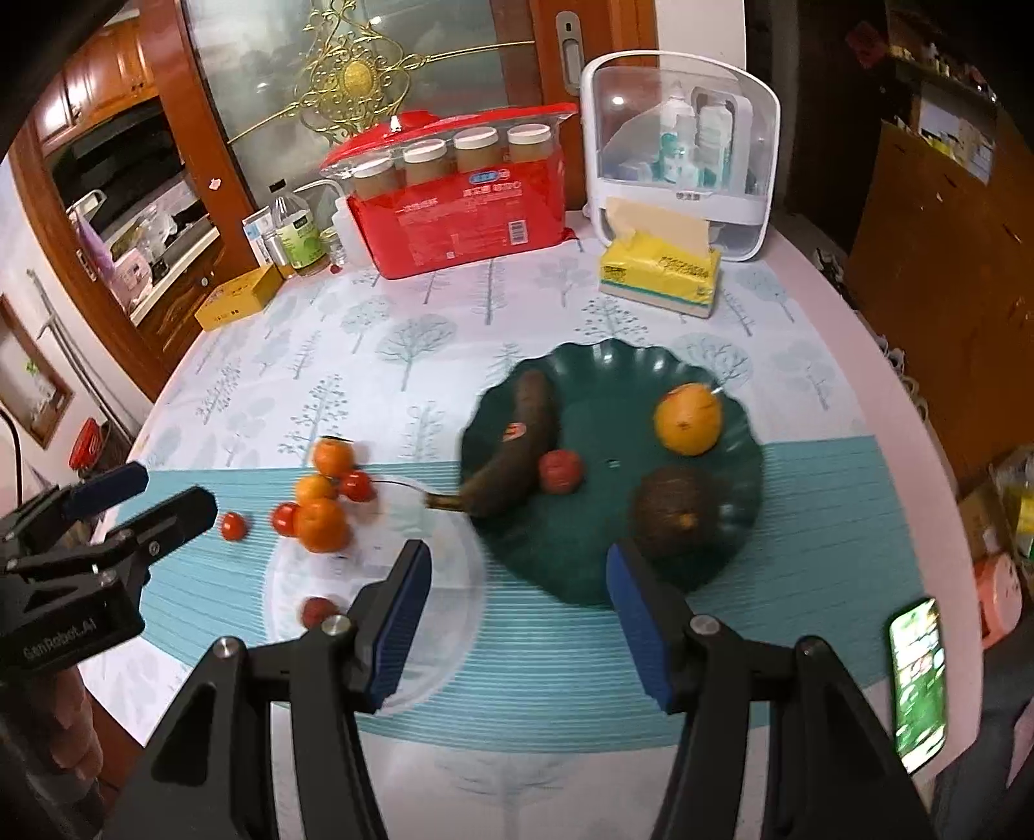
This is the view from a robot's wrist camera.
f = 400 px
<question>Which way along the image's horizontal axis does the browned banana seen at (517,446) need to go to meet the dark avocado seen at (673,511)? Reply with left or right.</question>
<answer>Right</answer>
<question>To place the yellow box seen at (240,298) at the browned banana seen at (517,446), which direction across the image would it travel, left or right?</question>
<answer>Right</answer>
<question>Which way across the photo must the yellow tissue pack seen at (660,275) be dragged so that it reaches the yellow box seen at (240,298)? Answer right or left.</question>
<answer>Left</answer>
